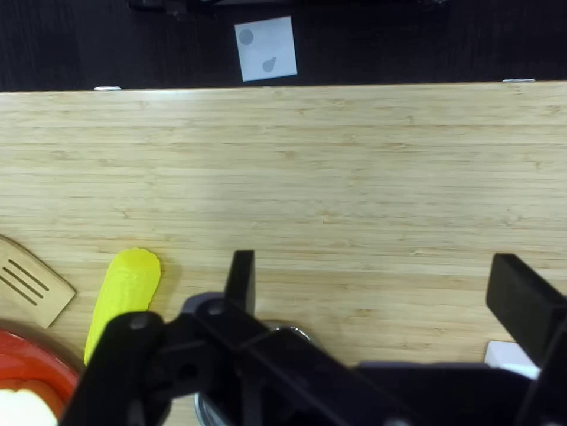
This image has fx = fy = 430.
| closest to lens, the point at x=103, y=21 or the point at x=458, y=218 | the point at x=458, y=218 |
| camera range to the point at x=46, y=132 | 37.7 centimetres |
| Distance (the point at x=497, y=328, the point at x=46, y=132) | 42.8 centimetres |
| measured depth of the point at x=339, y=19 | 110.6 centimetres |
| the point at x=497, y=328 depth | 38.2 centimetres |
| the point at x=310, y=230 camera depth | 37.4 centimetres |
